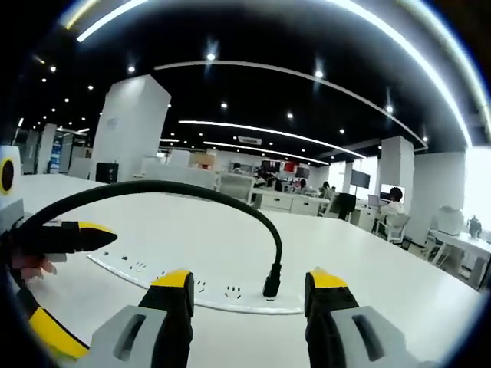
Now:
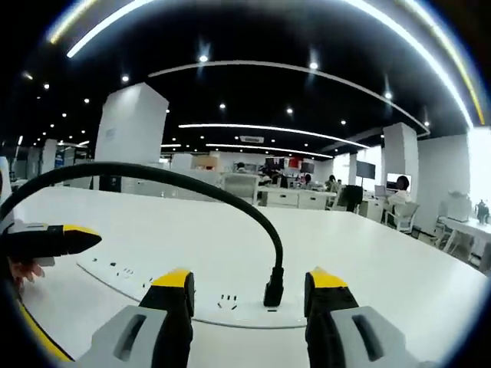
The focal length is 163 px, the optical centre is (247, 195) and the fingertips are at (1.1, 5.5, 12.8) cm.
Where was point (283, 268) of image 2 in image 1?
[281, 264]
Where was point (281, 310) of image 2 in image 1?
[278, 300]
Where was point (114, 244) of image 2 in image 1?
[126, 239]
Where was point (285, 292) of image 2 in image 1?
[282, 285]
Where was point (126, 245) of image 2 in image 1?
[135, 240]
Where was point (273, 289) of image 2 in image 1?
[272, 282]
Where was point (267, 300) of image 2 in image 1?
[266, 291]
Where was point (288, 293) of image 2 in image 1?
[285, 286]
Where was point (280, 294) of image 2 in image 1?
[277, 286]
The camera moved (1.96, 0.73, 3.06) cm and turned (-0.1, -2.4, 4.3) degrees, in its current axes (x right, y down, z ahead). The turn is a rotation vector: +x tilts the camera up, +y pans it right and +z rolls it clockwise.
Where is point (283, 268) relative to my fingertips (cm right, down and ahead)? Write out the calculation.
Same point in image 1: (281, 264)
Lens distortion: too large to triangulate
Depth by eye ≈ 13.9 cm
Right of the camera ≈ 3.4 cm
Down from the camera ≈ 6.8 cm
From the fingertips = (right, down, depth) − fingertips = (3.4, 6.8, 13.9) − (1.1, 5.5, 12.8) = (2.3, 1.3, 1.1) cm
Would closing now pinch that exact spot? maybe
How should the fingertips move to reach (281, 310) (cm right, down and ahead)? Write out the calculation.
Same point in image 1: (278, 300)
Lens distortion: too large to triangulate
Depth by eye ≈ 13.5 cm
Right of the camera ≈ 3.5 cm
Down from the camera ≈ 11.9 cm
From the fingertips = (right, down, depth) − fingertips = (3.5, 11.9, 13.5) − (1.1, 5.5, 12.8) = (2.4, 6.4, 0.7) cm
Would closing now pinch that exact spot? no
